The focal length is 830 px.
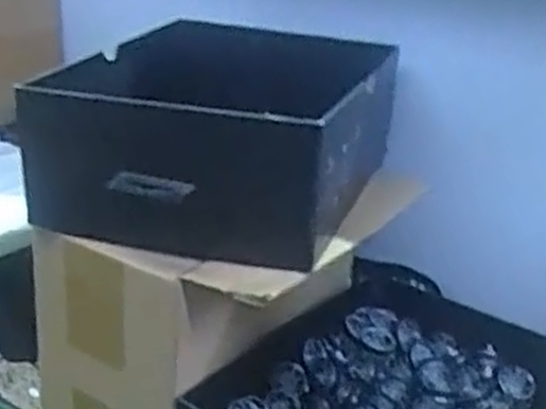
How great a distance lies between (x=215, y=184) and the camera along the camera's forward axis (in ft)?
1.596

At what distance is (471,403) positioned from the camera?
579 mm

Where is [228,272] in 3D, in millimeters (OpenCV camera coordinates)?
(-25, 39, 469)

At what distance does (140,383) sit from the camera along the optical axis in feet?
1.701

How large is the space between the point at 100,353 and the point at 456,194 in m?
0.428

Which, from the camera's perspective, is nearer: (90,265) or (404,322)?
(90,265)

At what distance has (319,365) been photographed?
589 millimetres

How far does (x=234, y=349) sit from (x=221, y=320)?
0.027m

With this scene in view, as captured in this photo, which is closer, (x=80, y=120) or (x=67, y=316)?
(x=80, y=120)

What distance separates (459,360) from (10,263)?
369 mm

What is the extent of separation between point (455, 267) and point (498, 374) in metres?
0.280

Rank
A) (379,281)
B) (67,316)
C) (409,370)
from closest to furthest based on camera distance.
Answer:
(67,316), (409,370), (379,281)

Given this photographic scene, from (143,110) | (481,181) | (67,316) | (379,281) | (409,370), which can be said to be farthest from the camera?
(481,181)

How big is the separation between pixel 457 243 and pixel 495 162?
0.308ft

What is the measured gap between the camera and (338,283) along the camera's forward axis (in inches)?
25.84

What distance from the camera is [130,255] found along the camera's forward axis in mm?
489

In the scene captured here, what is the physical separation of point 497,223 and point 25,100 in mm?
530

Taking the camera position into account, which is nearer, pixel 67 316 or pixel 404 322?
pixel 67 316

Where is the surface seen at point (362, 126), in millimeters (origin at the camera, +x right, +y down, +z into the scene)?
(57, -50, 534)

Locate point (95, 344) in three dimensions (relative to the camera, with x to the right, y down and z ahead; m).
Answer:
(-0.115, 0.091, 0.531)

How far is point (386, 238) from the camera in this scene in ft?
2.702

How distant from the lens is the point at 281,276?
0.460 m

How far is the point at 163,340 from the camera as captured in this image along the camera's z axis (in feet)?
1.613
